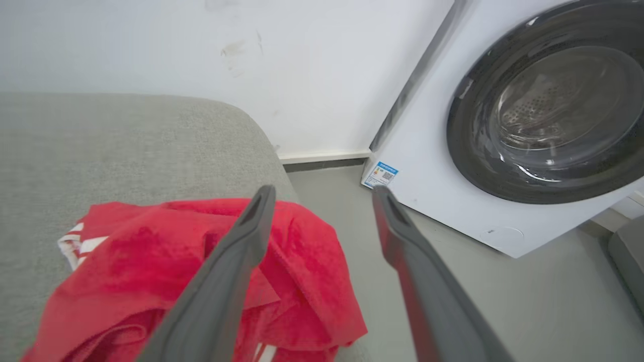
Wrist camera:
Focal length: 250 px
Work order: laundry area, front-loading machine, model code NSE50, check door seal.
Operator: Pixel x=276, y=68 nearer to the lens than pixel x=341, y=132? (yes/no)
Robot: Yes
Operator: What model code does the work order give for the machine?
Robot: The work order gives the model code as NSE50.
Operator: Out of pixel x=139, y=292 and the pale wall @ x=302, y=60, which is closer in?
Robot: Pixel x=139, y=292
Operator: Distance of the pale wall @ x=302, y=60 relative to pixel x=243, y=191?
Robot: Roughly 38.4 centimetres
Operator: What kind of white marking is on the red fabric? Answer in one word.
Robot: Stripes
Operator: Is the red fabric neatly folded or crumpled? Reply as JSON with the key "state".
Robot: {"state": "crumpled"}
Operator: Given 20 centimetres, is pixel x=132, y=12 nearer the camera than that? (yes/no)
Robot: No
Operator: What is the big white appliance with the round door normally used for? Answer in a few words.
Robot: Washing clothes
